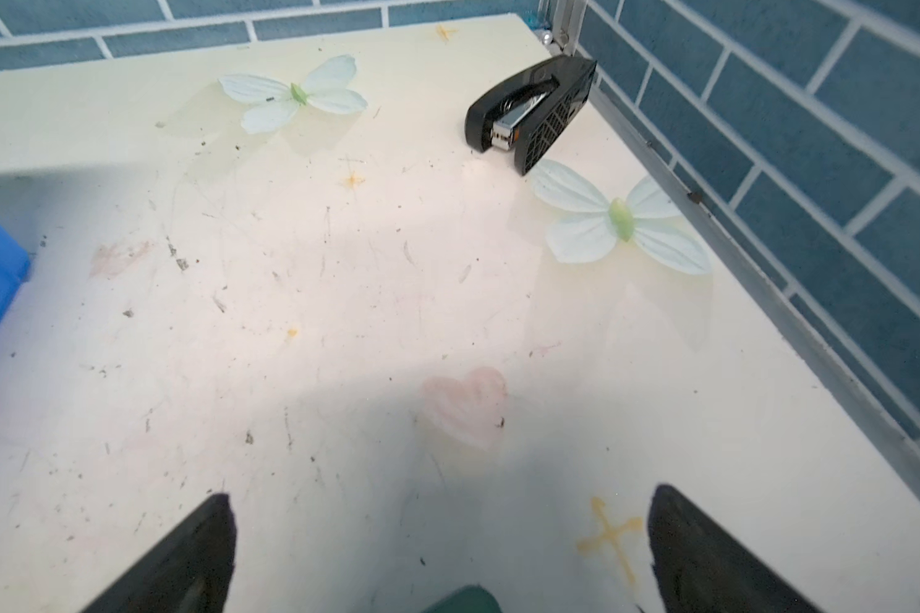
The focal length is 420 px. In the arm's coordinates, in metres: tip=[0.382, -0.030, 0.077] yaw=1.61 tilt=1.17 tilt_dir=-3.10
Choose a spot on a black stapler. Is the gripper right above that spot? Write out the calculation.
Black stapler: pixel (530, 106)
Going straight down, the gripper lands at: (426, 547)
Gap right in the picture: about 0.070 m
Gap up in the picture: about 0.230 m
Picture right, in the arm's axes = (cos(yaw), sin(yaw)) = (cos(1.61), sin(1.61)) = (-0.039, 0.999)
Picture up, in the arm's axes = (-sin(yaw), cos(yaw)) = (-0.999, -0.039)
Move = gap right * picture right + gap up * picture up = 0.070 * (-0.039, 0.999) + 0.230 * (-0.999, -0.039) = (-0.233, 0.061) m
New position = tip + move = (0.382, -0.030) + (-0.233, 0.061) = (0.149, 0.031) m
Distance to move = sqrt((-0.233)^2 + 0.061^2) = 0.241 m
Lined up (within 0.02 m)? 0.241 >= 0.02, so no
